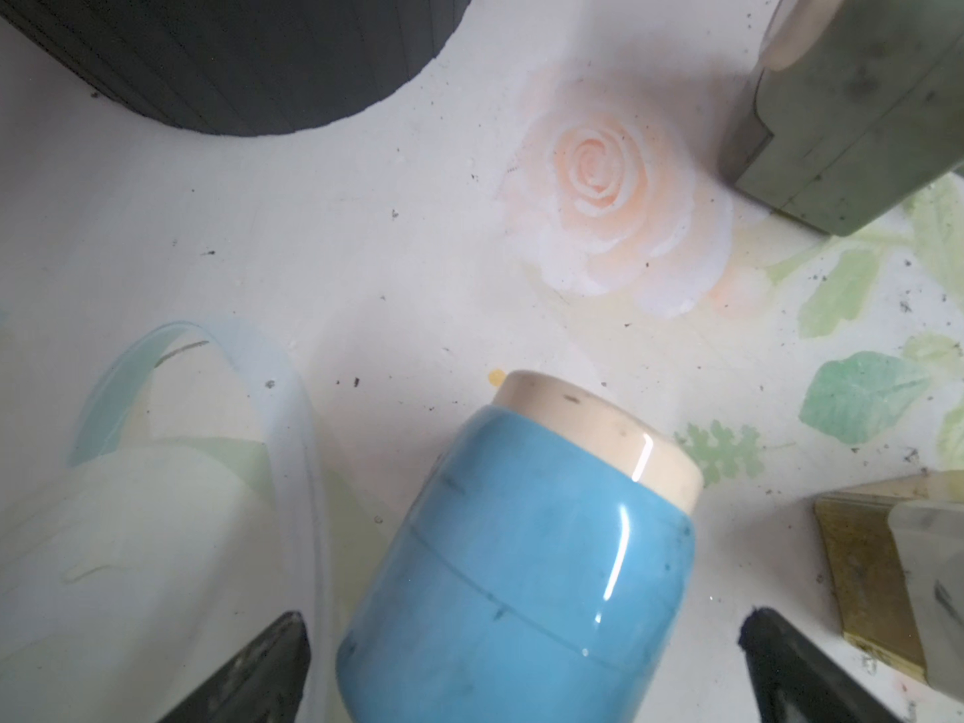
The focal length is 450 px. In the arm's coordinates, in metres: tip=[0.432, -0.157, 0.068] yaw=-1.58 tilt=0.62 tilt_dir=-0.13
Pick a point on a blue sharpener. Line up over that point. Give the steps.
Blue sharpener: pixel (516, 587)
Going straight down, the gripper lands at: (534, 639)
Gap right in the picture ~ -0.005 m
Gap up in the picture ~ 0.017 m
Picture right, in the arm's axes = (cos(yaw), sin(yaw)) = (cos(-1.58), sin(-1.58)) = (-0.009, -1.000)
Picture up, in the arm's axes = (-sin(yaw), cos(yaw)) = (1.000, -0.009)
Move = gap right * picture right + gap up * picture up = -0.005 * (-0.009, -1.000) + 0.017 * (1.000, -0.009) = (0.017, 0.005) m
Target = tip + move = (0.432, -0.157) + (0.017, 0.005) = (0.449, -0.152) m
Length of the move = sqrt(0.017**2 + 0.005**2) = 0.018 m
Lined up already (within 0.02 m)? 0.018 < 0.02, so yes
